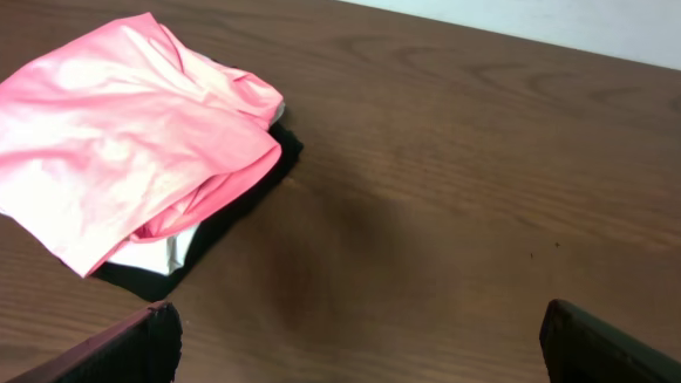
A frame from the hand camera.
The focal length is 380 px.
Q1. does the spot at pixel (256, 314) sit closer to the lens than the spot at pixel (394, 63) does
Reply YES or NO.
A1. YES

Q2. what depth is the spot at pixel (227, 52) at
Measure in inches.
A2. 20.1

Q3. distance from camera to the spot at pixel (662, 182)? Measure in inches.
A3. 19.3

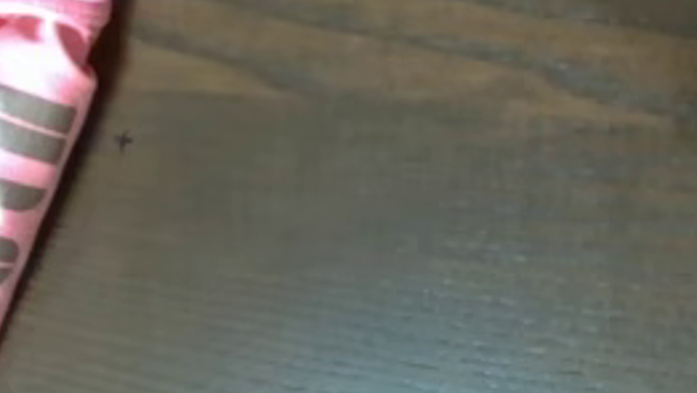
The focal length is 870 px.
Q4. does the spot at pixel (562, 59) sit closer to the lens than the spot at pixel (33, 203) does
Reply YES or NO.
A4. YES

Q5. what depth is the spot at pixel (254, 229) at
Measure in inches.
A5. 10.1

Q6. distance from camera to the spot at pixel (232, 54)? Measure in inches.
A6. 10.4

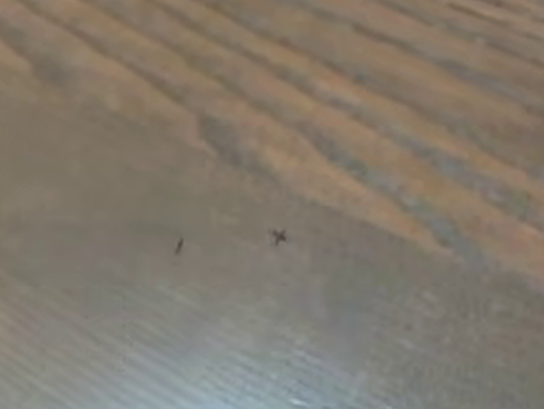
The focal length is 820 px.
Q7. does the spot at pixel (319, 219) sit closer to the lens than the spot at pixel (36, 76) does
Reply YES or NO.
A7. YES

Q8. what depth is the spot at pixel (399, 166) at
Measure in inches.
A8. 11.2

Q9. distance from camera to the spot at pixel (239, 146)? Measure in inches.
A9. 11.9

